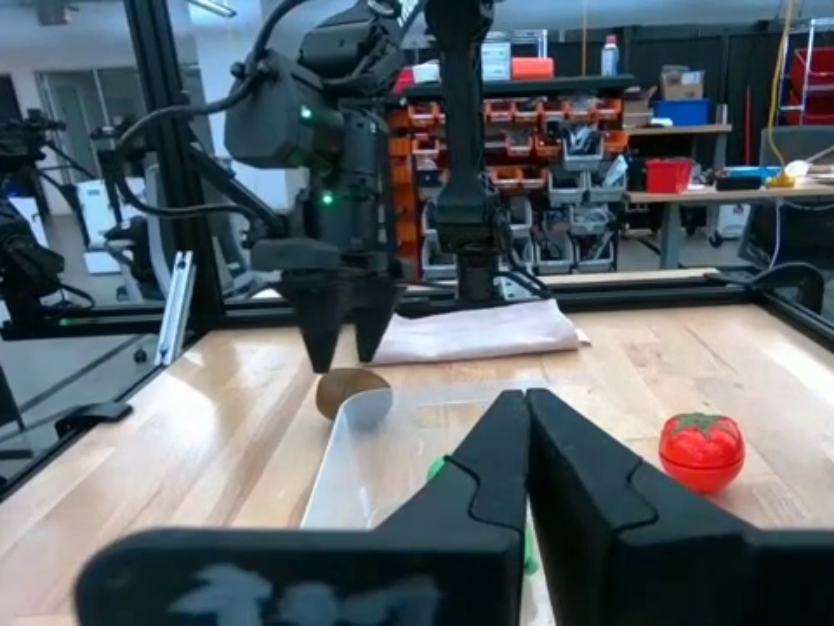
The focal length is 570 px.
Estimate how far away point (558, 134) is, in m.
2.000
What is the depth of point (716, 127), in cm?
345.1
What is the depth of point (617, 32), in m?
3.508
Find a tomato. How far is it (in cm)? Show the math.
Location: (699, 440)
Endpoints: (659, 453), (742, 453)
Apparent span = 742 - 659 = 83 px
Physical span ≈ 5.1 cm
Depth = focal length · physical span / apparent span = 570 · 5.1 / 83 = 35.0 cm
